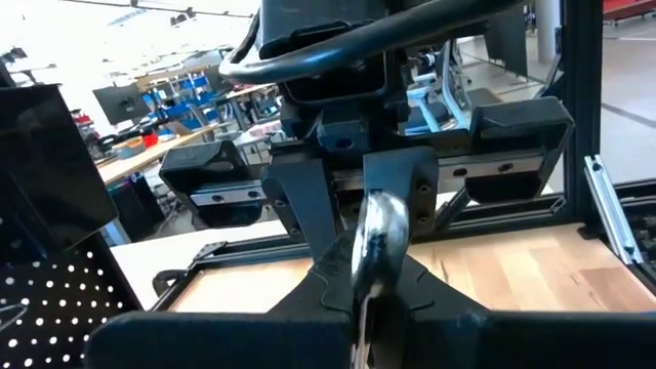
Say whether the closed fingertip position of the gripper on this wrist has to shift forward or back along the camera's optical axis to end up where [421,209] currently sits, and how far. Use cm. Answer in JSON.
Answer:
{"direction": "forward", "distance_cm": 3.7}

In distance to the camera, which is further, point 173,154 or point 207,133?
point 207,133

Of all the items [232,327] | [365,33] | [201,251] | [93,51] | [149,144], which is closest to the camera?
[232,327]

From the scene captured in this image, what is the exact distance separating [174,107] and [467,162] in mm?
4757

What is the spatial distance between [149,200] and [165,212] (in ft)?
1.171

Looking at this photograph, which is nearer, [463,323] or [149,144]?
[463,323]

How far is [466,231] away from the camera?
564 millimetres

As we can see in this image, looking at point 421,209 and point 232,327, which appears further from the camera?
point 421,209

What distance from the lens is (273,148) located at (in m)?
0.148

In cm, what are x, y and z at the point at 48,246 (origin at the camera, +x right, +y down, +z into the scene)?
(-22.7, 4.8, 26.6)

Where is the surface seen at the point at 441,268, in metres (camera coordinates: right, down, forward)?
(0.173, 0.126, 0.517)

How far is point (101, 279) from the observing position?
39.4 centimetres

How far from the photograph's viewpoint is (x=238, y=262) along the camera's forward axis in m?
0.695

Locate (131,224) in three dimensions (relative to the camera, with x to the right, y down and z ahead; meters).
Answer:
(-1.862, 0.355, 3.097)

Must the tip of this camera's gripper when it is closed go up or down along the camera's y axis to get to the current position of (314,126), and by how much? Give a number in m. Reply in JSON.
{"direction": "up", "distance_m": 0.046}

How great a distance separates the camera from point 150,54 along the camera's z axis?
456.3 centimetres

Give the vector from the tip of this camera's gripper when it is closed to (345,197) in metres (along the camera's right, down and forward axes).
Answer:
(-0.002, -0.014, 0.052)

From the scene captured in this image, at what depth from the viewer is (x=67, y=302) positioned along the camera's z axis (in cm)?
35.2

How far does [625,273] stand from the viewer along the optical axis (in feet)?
1.349

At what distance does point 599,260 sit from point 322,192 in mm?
486

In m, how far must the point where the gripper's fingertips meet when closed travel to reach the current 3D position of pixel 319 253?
0.025

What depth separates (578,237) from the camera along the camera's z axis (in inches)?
19.33

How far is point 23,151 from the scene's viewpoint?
0.257 m

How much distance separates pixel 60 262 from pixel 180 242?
62.0 cm

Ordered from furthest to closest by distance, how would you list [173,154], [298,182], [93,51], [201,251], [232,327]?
[93,51]
[201,251]
[173,154]
[298,182]
[232,327]

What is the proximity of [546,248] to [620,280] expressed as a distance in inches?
3.79

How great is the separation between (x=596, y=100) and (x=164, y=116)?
4.541 metres
